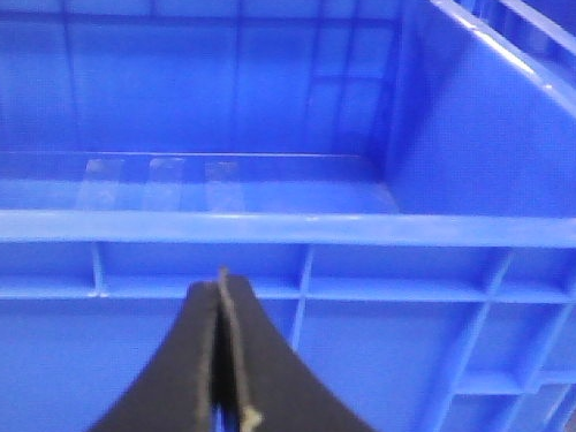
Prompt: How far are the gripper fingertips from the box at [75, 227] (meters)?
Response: 0.075

